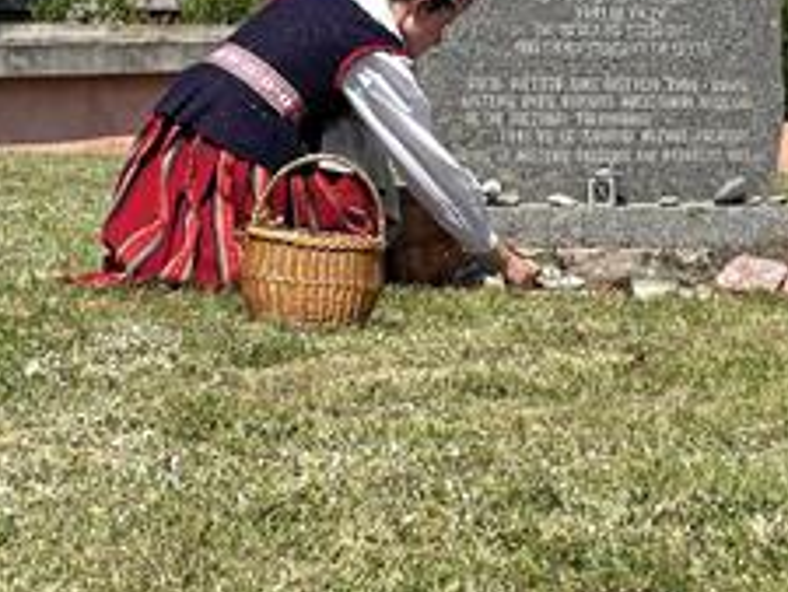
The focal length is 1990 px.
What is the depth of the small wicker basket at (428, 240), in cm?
754.3
